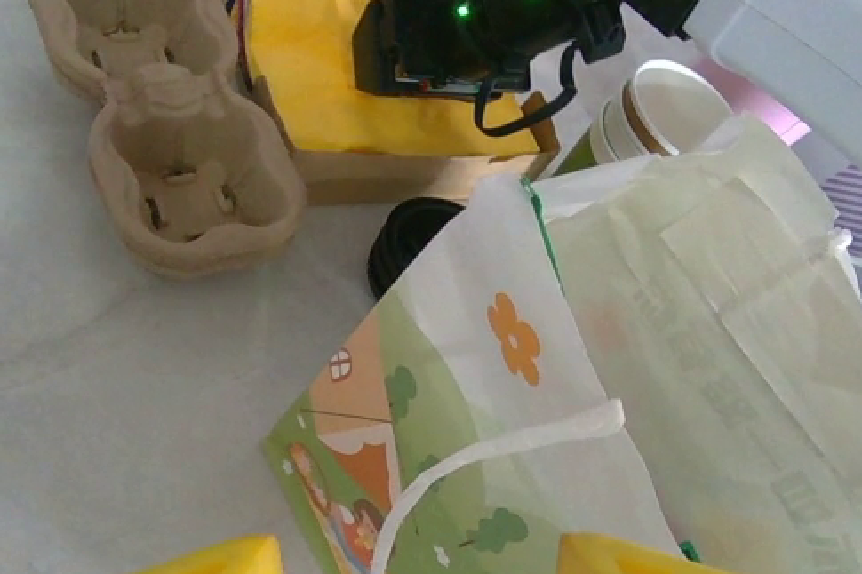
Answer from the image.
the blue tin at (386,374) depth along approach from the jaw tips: Not visible.
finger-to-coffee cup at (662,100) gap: 0.416 metres.
